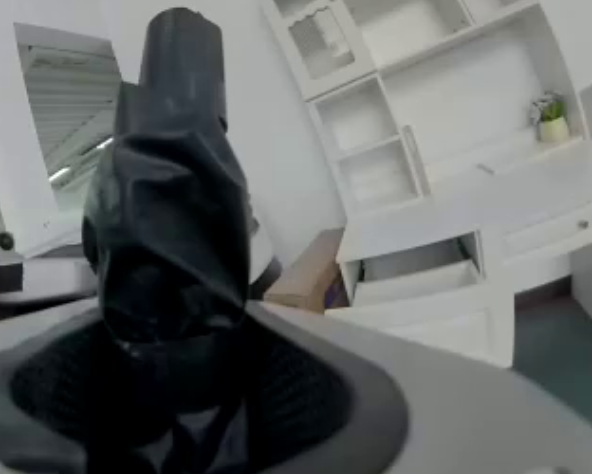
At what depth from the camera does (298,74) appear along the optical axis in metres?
1.068

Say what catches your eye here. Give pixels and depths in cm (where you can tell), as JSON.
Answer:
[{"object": "umbrella", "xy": [171, 218], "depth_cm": 7.7}, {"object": "drawer", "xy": [420, 268]}]

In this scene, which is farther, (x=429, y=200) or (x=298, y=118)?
(x=298, y=118)

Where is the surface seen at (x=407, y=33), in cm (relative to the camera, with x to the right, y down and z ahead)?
(56.6, -84.9, 113.2)

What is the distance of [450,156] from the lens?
1296 millimetres

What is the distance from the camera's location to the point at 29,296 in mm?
123

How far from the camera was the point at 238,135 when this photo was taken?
4.930 feet

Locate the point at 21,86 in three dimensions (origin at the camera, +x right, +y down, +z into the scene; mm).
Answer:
(-1347, -723, 853)

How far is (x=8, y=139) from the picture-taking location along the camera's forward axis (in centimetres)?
81.5

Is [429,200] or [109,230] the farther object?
[429,200]

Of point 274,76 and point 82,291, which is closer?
point 82,291

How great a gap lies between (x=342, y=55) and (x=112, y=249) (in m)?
1.215

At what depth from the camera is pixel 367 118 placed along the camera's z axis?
51.83 inches

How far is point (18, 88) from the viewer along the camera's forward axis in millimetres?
835

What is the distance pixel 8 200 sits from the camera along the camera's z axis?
86.6cm

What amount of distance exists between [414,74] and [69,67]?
2.756 meters

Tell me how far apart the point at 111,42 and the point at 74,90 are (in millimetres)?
1229

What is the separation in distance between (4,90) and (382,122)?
1875 millimetres
